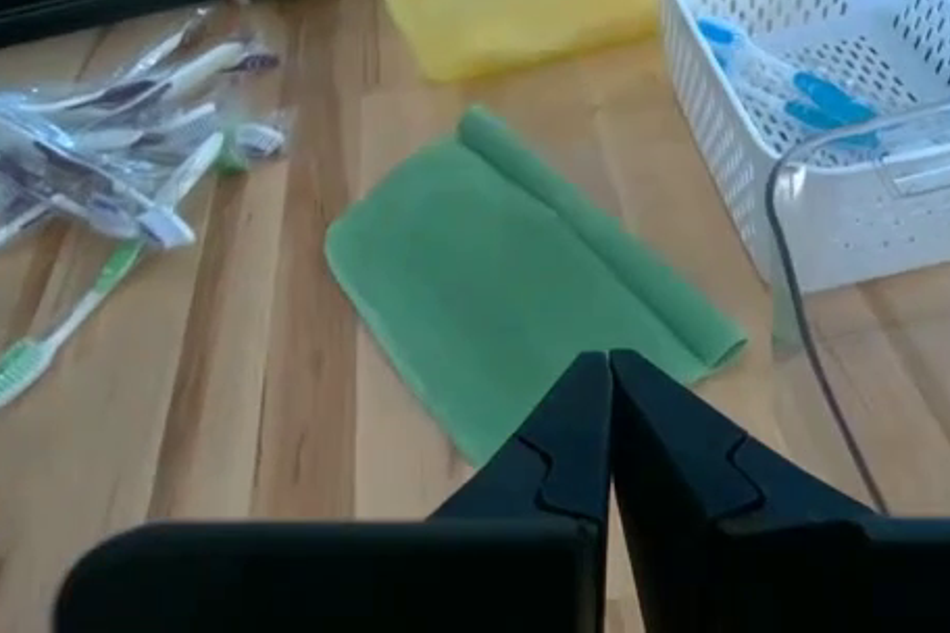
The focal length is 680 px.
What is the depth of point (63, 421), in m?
0.303
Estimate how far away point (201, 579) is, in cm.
3.4
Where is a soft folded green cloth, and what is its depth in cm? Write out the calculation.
Pixel: (521, 290)
Edges: (407, 387), (616, 221)
Span in pixels = sqrt((616 - 407)^2 + (387 - 221)^2) = 267 px
Actual span: about 11.7 cm
Depth = focal length * actual span / span in pixels = 680 * 11.7 / 267 = 29.8 cm
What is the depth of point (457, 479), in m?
0.259
